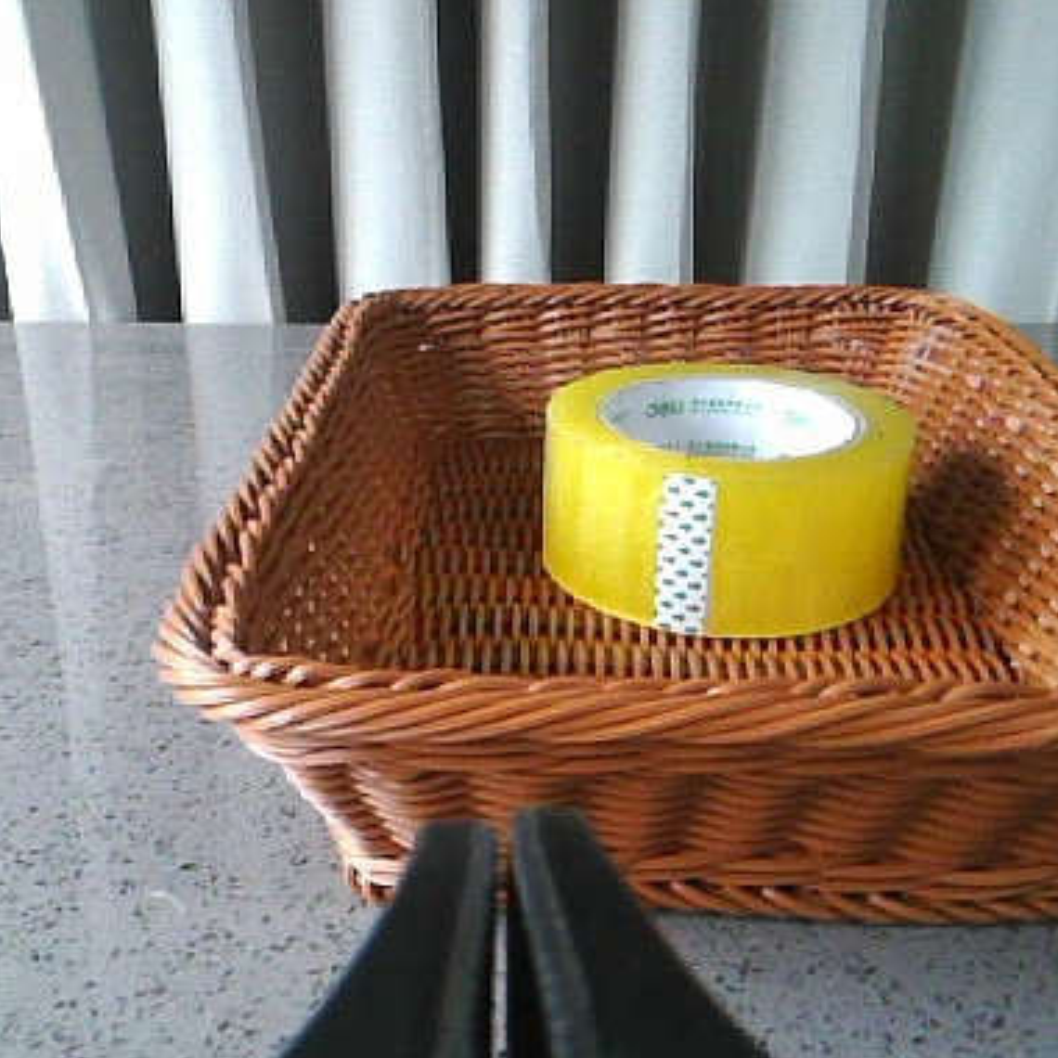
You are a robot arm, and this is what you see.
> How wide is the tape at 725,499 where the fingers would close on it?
~0.107 metres.
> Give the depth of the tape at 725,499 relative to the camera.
~0.372 metres.
